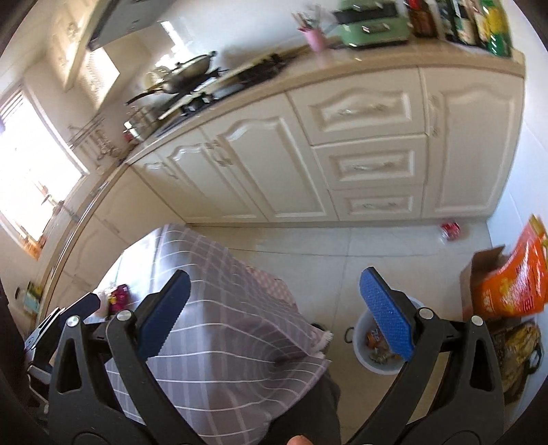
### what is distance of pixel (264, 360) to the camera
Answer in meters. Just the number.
0.296

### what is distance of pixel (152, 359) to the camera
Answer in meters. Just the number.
0.220

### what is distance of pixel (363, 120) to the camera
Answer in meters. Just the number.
0.566

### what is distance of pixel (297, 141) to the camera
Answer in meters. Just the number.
0.718

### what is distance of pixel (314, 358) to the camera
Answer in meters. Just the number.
0.330

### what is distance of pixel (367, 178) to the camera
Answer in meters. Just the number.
0.745

